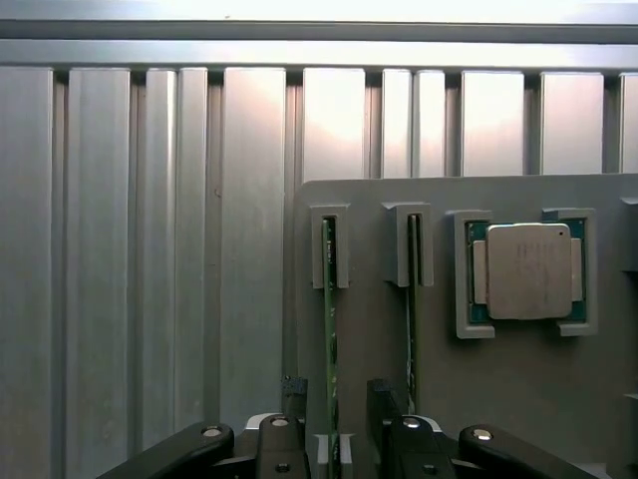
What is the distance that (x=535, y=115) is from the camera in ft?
0.649

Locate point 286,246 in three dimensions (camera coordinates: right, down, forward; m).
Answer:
(-0.016, 0.001, 0.196)

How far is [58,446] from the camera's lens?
198 mm

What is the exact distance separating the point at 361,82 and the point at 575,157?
0.374 feet

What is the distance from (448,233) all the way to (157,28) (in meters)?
0.178

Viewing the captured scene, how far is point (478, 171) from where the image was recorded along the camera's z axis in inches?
7.69

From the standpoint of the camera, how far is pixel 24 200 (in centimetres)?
19.8

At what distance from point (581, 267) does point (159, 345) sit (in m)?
0.206

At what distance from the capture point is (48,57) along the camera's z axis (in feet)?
0.646

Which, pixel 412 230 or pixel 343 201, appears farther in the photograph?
pixel 343 201

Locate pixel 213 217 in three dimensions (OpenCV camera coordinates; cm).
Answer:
(-5.2, -1.4, 19.8)

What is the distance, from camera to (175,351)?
0.197 m

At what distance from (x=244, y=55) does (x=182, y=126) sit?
0.047 metres

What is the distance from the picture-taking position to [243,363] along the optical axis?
0.640ft

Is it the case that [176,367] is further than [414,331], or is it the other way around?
[176,367]

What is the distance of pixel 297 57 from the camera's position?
0.644ft

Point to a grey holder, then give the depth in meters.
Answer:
[455,384], 0.188 meters

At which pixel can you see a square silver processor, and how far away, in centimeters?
(529, 269), 17.4 centimeters
